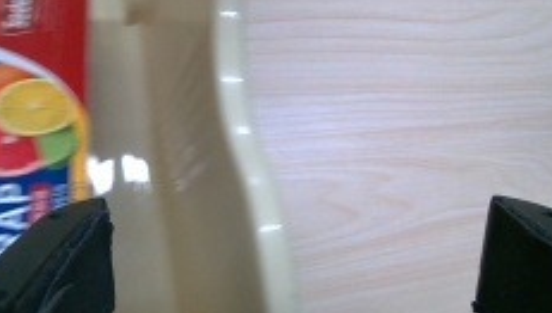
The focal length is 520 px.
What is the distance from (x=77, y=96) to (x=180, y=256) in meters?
0.12

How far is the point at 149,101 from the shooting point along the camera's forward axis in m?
0.30

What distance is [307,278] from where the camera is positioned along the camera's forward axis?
1.031ft

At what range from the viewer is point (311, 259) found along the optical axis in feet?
1.04

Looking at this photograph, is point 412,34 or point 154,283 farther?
point 412,34

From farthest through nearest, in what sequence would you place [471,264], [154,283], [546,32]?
[546,32] → [471,264] → [154,283]

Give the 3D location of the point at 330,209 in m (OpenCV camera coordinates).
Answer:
(0.034, 0.034, 0.329)

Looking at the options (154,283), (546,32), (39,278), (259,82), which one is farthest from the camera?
(546,32)

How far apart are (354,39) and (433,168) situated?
0.10 meters

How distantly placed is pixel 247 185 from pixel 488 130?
0.28 m

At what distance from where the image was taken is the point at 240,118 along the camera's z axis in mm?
168

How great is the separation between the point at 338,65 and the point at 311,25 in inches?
1.25

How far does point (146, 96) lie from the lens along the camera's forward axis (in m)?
0.30

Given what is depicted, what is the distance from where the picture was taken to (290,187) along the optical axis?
1.062 ft

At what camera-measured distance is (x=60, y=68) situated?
0.635ft

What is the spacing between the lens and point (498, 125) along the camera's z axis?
0.39m

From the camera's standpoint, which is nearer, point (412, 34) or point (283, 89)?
point (283, 89)

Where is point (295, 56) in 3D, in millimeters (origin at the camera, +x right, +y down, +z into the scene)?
(12, -64, 343)

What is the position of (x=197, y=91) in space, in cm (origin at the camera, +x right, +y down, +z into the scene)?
(-3.0, -2.4, 19.8)

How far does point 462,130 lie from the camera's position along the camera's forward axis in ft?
1.23

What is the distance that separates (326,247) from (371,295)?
0.04 meters

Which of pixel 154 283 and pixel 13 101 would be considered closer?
pixel 13 101

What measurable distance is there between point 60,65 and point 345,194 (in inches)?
7.76
